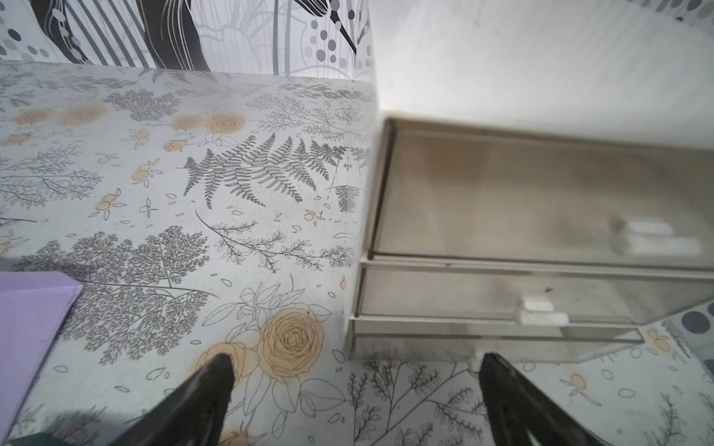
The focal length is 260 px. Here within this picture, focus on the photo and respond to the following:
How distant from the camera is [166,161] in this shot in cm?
24.1

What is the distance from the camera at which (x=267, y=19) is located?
1.139ft

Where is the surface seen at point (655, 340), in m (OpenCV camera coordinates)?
(0.209, 0.077, 0.179)

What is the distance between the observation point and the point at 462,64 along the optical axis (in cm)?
6.4

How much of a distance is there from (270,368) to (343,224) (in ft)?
0.359

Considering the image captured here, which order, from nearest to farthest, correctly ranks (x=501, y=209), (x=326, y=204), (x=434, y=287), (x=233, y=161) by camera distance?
1. (x=501, y=209)
2. (x=434, y=287)
3. (x=326, y=204)
4. (x=233, y=161)

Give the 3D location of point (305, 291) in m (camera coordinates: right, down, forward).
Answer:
(-0.035, 0.044, 0.178)

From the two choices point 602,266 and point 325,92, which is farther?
point 325,92

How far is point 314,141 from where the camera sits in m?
0.280

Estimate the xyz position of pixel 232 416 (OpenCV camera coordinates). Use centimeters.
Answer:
(-6.5, 9.4, 13.4)

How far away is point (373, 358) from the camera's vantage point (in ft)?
0.500

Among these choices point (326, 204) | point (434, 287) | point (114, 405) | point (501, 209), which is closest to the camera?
point (501, 209)

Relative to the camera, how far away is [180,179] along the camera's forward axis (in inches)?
9.01

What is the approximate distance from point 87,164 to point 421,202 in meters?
0.311

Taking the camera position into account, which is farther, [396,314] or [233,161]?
[233,161]

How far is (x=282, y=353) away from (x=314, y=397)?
0.029 meters

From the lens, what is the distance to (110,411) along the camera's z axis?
130mm

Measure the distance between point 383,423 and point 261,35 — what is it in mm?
438

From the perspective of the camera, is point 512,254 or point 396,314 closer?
point 512,254

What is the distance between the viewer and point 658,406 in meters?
0.155

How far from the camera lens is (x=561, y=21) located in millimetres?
104

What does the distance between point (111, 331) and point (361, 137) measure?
0.845 feet

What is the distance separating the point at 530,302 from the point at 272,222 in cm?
17.8
